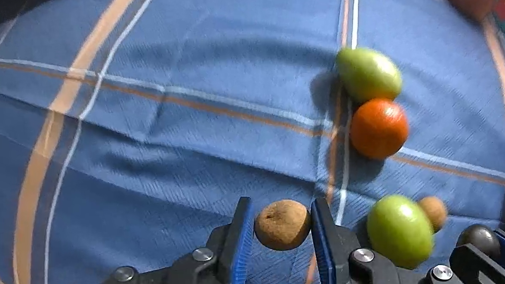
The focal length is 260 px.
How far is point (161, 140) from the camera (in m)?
0.17
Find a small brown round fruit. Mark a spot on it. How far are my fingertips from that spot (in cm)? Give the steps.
Where the fingertips would meet: at (278, 203), depth ≈ 13.1 cm
Small brown round fruit: at (282, 224), depth ≈ 10.9 cm
Ahead = object depth - fingertip depth = 10.9 - 13.1 = -2.2 cm
Right of the fingertips ≈ 0.2 cm
Down from the fingertips ≈ 0.4 cm
Total distance = √(ahead² + right² + down²) = √((-2.2)² + 0.2² + 0.4²) = 2.2 cm
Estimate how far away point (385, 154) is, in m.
0.16
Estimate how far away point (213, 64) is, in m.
0.19
